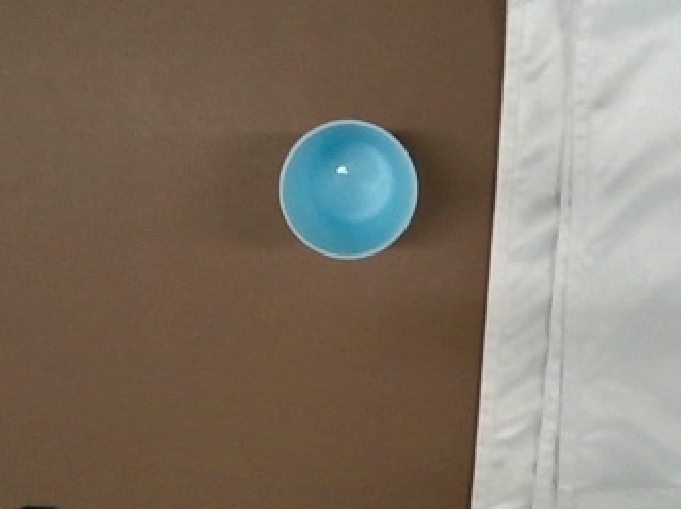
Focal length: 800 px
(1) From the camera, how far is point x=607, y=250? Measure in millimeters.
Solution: 520 mm
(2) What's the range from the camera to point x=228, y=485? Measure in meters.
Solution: 0.556 m
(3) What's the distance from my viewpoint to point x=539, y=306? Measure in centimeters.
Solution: 52.7 cm
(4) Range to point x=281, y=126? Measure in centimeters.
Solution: 52.2 cm
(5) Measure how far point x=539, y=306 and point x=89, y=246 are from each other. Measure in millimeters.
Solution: 303 mm
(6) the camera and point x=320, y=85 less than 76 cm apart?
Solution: Yes
